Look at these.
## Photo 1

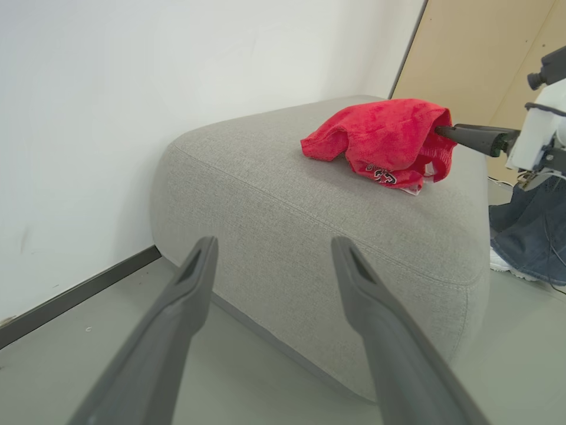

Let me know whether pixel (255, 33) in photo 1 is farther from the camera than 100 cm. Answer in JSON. {"value": false}
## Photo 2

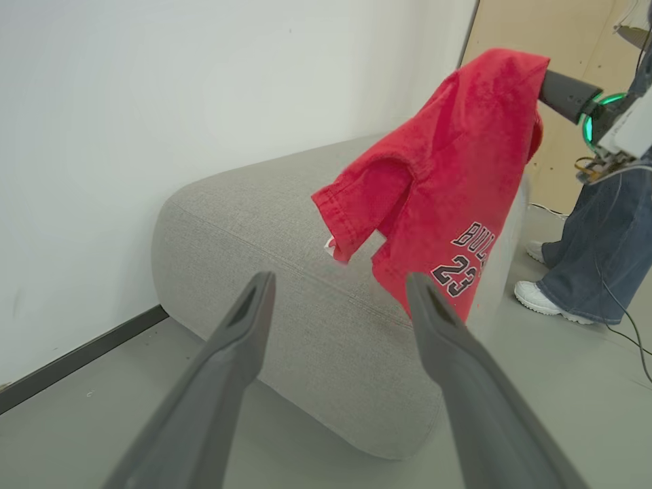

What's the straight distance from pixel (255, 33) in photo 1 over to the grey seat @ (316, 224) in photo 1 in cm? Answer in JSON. {"value_cm": 48.0}
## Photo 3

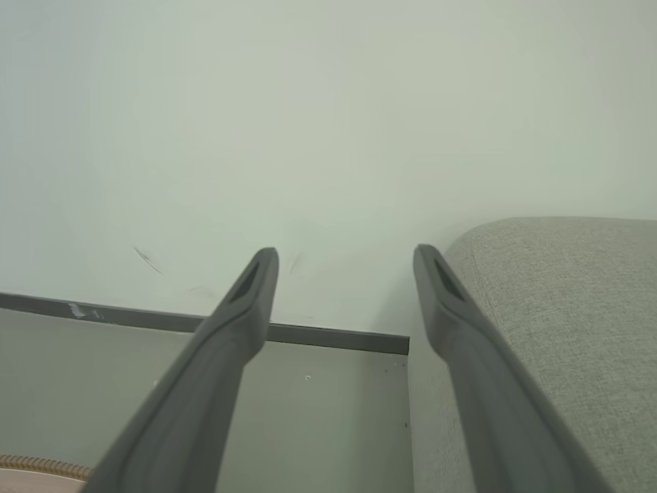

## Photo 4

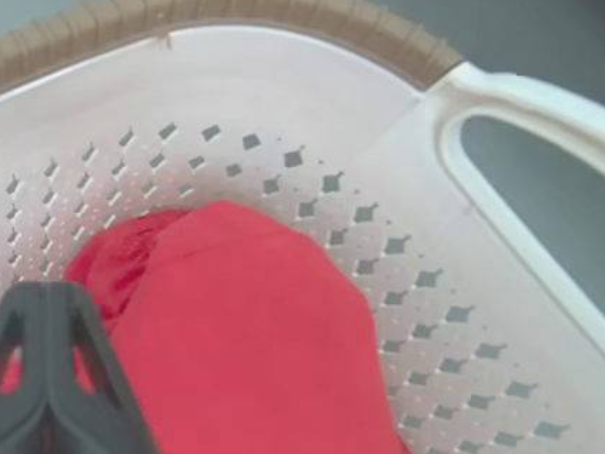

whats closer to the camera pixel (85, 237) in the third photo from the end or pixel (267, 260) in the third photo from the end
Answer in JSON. {"value": "pixel (267, 260) in the third photo from the end"}
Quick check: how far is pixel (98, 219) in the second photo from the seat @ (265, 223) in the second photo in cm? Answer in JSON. {"value_cm": 28.9}
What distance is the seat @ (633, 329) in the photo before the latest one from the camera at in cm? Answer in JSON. {"value_cm": 20.2}
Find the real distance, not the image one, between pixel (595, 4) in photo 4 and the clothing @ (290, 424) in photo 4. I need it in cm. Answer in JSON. {"value_cm": 36.9}
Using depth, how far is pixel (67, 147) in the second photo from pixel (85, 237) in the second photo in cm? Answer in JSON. {"value_cm": 14.8}
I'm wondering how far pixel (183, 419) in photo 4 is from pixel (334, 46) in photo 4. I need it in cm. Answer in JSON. {"value_cm": 9.8}
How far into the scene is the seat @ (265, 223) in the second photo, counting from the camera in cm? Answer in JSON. {"value_cm": 48.7}
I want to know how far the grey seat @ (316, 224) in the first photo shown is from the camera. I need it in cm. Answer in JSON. {"value_cm": 37.4}
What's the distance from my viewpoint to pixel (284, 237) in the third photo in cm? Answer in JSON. {"value_cm": 49.7}
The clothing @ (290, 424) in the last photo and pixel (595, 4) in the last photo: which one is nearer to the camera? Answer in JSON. {"value": "clothing @ (290, 424) in the last photo"}
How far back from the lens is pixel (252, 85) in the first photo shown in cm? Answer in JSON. {"value_cm": 68.2}
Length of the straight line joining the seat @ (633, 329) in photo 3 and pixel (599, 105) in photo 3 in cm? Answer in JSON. {"value_cm": 24.6}
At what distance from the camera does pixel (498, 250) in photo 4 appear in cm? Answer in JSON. {"value_cm": 19.8}
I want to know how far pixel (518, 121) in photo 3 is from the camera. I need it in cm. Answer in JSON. {"value_cm": 35.4}
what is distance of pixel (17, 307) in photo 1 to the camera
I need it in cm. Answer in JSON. {"value_cm": 46.1}
